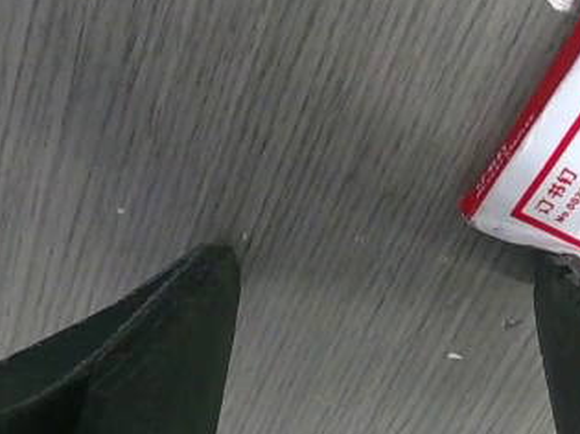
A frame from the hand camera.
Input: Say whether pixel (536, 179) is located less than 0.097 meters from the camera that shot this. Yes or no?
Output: no
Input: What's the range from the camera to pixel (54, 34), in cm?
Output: 14.0 centimeters
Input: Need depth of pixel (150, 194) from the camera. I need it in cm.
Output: 15.2 centimeters
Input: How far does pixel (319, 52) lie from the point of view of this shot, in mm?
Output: 134 millimeters
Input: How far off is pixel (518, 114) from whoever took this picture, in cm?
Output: 13.4 centimeters
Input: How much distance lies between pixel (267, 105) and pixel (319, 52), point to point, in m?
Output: 0.015 meters
